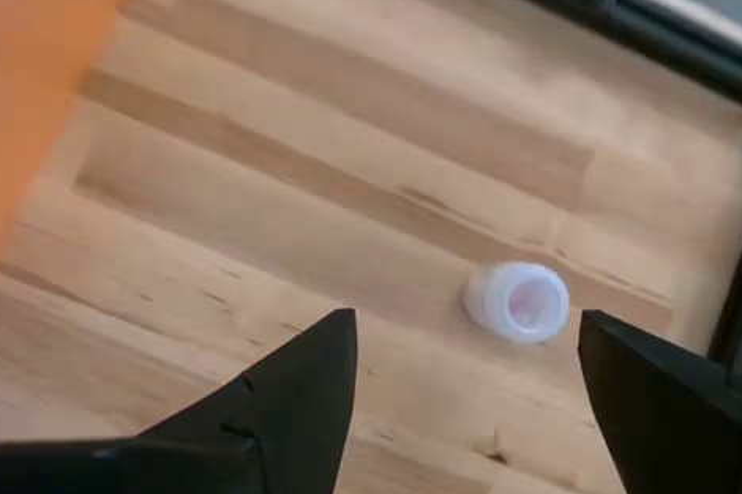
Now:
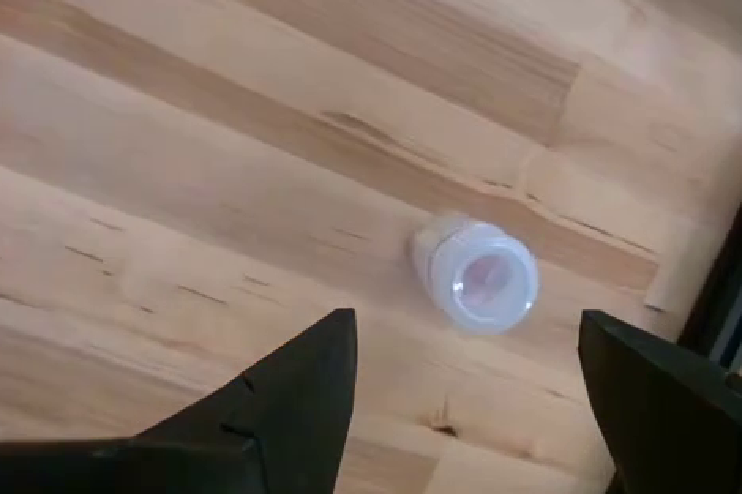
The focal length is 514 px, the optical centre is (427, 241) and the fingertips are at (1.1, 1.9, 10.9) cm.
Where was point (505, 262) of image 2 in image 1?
[543, 287]
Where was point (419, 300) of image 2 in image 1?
[472, 338]
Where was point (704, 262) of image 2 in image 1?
[713, 308]
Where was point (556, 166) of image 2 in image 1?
[578, 228]
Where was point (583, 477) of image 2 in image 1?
out of view
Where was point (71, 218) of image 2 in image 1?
[206, 268]
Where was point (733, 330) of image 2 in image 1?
out of view
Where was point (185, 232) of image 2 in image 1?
[289, 280]
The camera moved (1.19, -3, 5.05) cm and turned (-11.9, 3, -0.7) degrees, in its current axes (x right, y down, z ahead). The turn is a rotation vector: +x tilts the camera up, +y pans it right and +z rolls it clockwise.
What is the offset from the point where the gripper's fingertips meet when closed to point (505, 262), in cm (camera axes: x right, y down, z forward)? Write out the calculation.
In image 1: (543, 287)
Lens distortion: small
Corrected for the turn = (543, 287) rotated by (11.9, -3, 0.7) degrees = (515, 181)
Parallax in y = 181 - 262 = -81 px
Pixels from centre = 181 - 241 = -60 px
Depth = (focal length * move down - pixels from centre * move ahead) / parallax = (514 * (-3) - (-60) * 5.05) / (-81) = (-1542 - (-303)) / (-81) = -1239 / (-81) = 15.3 cm
Right of the camera = (x - centre x) * depth / focal length = (505 - 427) * 15.3 / 514 = 2.3 cm
Down from the camera = (y - centre y) * depth / focal length = (262 - 241) * 15.3 / 514 = 0.6 cm
Offset = (right, down, depth) - fingertips = (2.3, 0.6, 15.3) - (1.1, 1.9, 10.9) = (1.2, -1.3, 4.4) cm
Between the fingers? no
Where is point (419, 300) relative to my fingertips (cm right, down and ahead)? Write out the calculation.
In image 1: (472, 338)
Lens distortion: small
Corrected for the turn = (472, 338) rotated by (11.9, -3, 0.7) degrees = (444, 230)
Parallax in y = 230 - 300 = -70 px
Pixels from centre = 230 - 241 = -11 px
Depth = (focal length * move down - pixels from centre * move ahead) / parallax = (514 * (-3) - (-11) * 5.05) / (-70) = (-1542 - (-55.55)) / (-70) = -1486.45 / (-70) = 21.2 cm
Right of the camera = (x - centre x) * depth / focal length = (419 - 427) * 21.2 / 514 = -0.3 cm
Down from the camera = (y - centre y) * depth / focal length = (300 - 241) * 21.2 / 514 = 2.4 cm
Offset = (right, down, depth) - fingertips = (-0.3, 2.4, 21.2) - (1.1, 1.9, 10.9) = (-1.4, 0.5, 10.3) cm
Between the fingers? no
